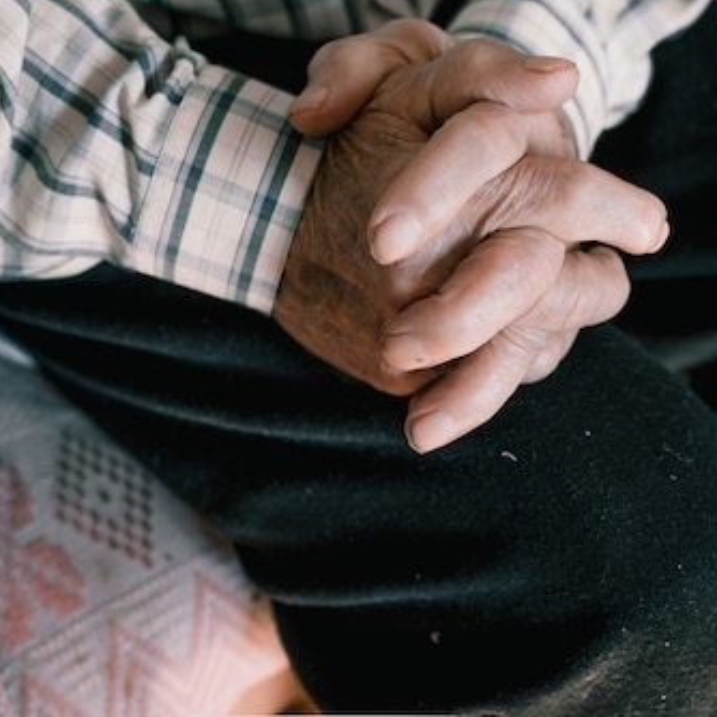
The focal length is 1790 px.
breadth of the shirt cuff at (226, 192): 67mm
